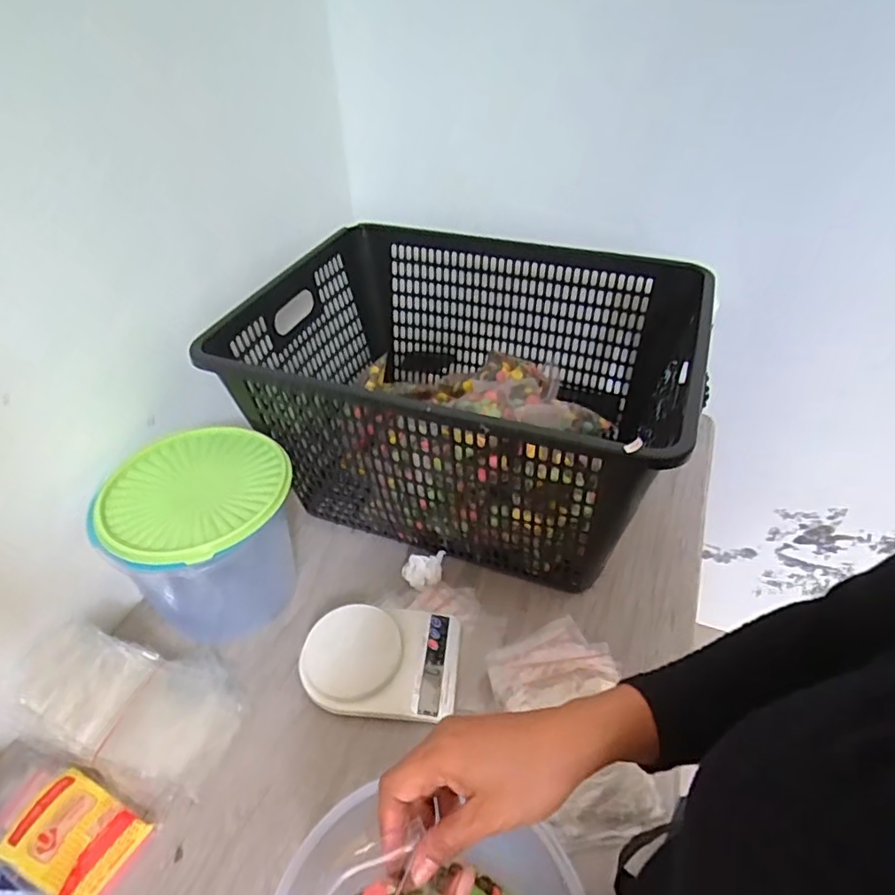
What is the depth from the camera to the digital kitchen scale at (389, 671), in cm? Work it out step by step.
Edges: (298, 662), (459, 662)
Real size across the view ~ 18.9 cm
Apparent size = 459 - 298 = 161 px
Focal length ~ 590 px
Distance from the camera = focal length * real size / apparent size = 590 * 18.9 / 161 = 69.3 cm
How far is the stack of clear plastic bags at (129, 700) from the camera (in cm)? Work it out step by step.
Edges: (20, 672), (231, 741)
Real size across the view ~ 24.4 cm
Apparent size = sqrt((231 - 20)**2 + (741 - 672)**2) = 222 px
Distance from the camera = focal length * real size / apparent size = 590 * 24.4 / 222 = 64.8 cm
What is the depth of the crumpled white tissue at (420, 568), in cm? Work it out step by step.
Edges: (401, 571), (442, 571)
Real size across the view ~ 5.5 cm
Apparent size = 442 - 401 = 41 px
Distance from the camera = focal length * real size / apparent size = 590 * 5.5 / 41 = 79.1 cm
